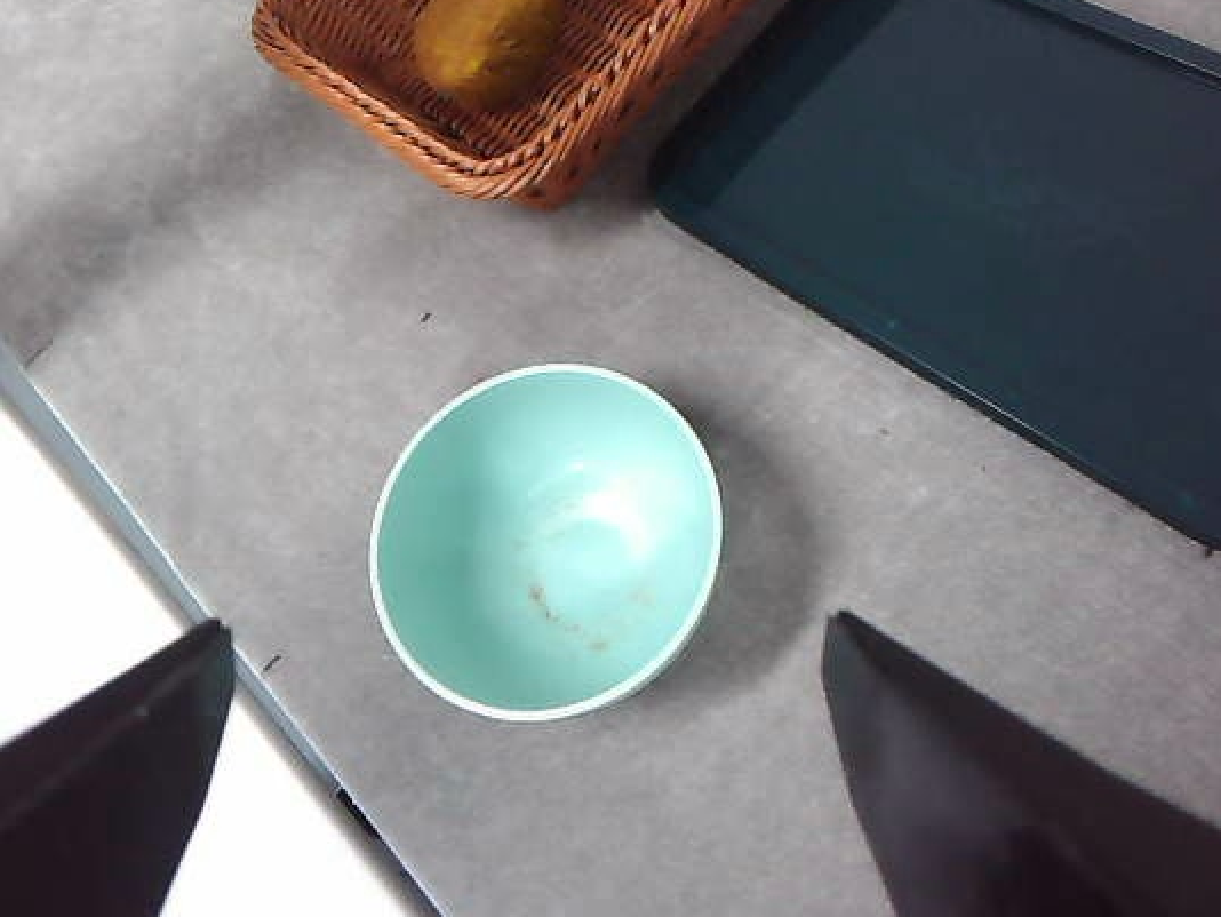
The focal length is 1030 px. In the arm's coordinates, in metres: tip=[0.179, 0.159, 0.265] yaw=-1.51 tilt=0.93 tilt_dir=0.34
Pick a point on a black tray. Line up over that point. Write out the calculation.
Black tray: at (979, 165)
Going straight down, the gripper lands at: (791, 854)
Offset right in the picture: about 0.100 m
Offset up in the picture: about 0.239 m
Picture right, in the arm's axes = (cos(yaw), sin(yaw)) = (cos(-1.51), sin(-1.51)) = (0.061, -0.998)
Picture up, in the arm's axes = (-sin(yaw), cos(yaw)) = (0.998, 0.061)
Move = offset right * picture right + offset up * picture up = 0.100 * (0.061, -0.998) + 0.239 * (0.998, 0.061) = (0.245, -0.085) m
Target = tip + move = (0.179, 0.159) + (0.245, -0.085) = (0.424, 0.074) m
Distance to move = sqrt(0.245^2 + (-0.085)^2) = 0.259 m
Lined up already (within 0.02 m)? 0.259 >= 0.02, so no
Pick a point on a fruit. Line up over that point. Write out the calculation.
Fruit: at (488, 28)
Going straight down, the gripper lands at: (791, 854)
Offset right in the picture: about -0.082 m
Offset up in the picture: about 0.319 m
Picture right, in the arm's axes = (cos(yaw), sin(yaw)) = (cos(-1.51), sin(-1.51)) = (0.061, -0.998)
Picture up, in the arm's axes = (-sin(yaw), cos(yaw)) = (0.998, 0.061)
Move = offset right * picture right + offset up * picture up = -0.082 * (0.061, -0.998) + 0.319 * (0.998, 0.061) = (0.313, 0.101) m
Target = tip + move = (0.179, 0.159) + (0.313, 0.101) = (0.492, 0.260) m
Distance to move = sqrt(0.313^2 + 0.101^2) = 0.329 m
Lined up already (within 0.02 m)? 0.329 >= 0.02, so no
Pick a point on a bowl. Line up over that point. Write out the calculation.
Bowl: at (547, 524)
Going straight down, the gripper lands at: (791, 854)
Offset right in the picture: about -0.076 m
Offset up in the picture: about 0.116 m
Picture right, in the arm's axes = (cos(yaw), sin(yaw)) = (cos(-1.51), sin(-1.51)) = (0.061, -0.998)
Picture up, in the arm's axes = (-sin(yaw), cos(yaw)) = (0.998, 0.061)
Move = offset right * picture right + offset up * picture up = -0.076 * (0.061, -0.998) + 0.116 * (0.998, 0.061) = (0.111, 0.083) m
Target = tip + move = (0.179, 0.159) + (0.111, 0.083) = (0.290, 0.242) m
Distance to move = sqrt(0.111^2 + 0.083^2) = 0.139 m
Lined up already (within 0.02 m)? 0.139 >= 0.02, so no
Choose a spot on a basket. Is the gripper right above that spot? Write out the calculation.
Basket: at (334, 17)
Going straight down, the gripper lands at: (791, 854)
Offset right in the picture: about -0.168 m
Offset up in the picture: about 0.372 m
Picture right, in the arm's axes = (cos(yaw), sin(yaw)) = (cos(-1.51), sin(-1.51)) = (0.061, -0.998)
Picture up, in the arm's axes = (-sin(yaw), cos(yaw)) = (0.998, 0.061)
Move = offset right * picture right + offset up * picture up = -0.168 * (0.061, -0.998) + 0.372 * (0.998, 0.061) = (0.361, 0.190) m
Target = tip + move = (0.179, 0.159) + (0.361, 0.190) = (0.540, 0.349) m
Distance to move = sqrt(0.361^2 + 0.190^2) = 0.408 m
Lined up (within 0.02 m)? 0.408 >= 0.02, so no
